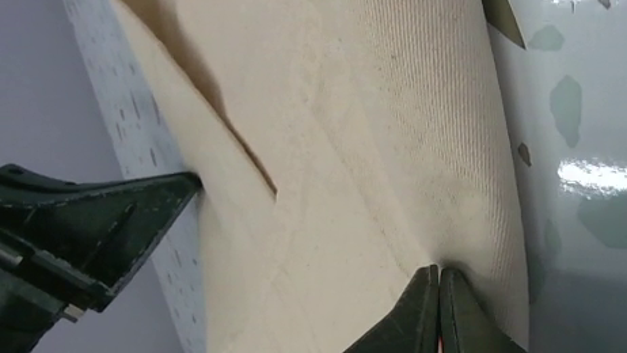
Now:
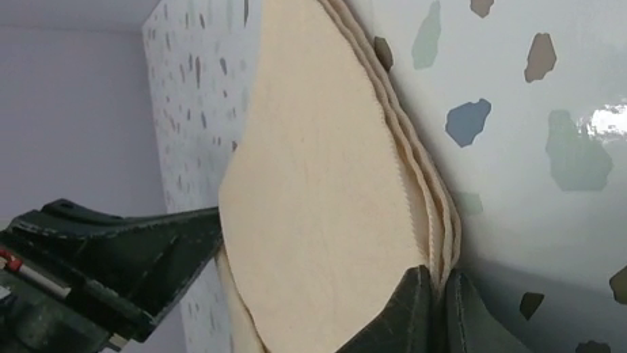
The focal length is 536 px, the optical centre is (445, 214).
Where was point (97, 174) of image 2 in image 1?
out of view
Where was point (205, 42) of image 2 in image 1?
out of view
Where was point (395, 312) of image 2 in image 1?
on the gripper
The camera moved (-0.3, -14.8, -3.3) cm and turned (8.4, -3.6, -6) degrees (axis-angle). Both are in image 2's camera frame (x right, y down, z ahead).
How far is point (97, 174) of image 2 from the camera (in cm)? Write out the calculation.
Same point in image 1: out of view, so can't triangulate
Depth ≈ 68.6 cm
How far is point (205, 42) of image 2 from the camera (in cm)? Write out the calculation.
Same point in image 1: out of view, so can't triangulate
Depth ≈ 36.6 cm
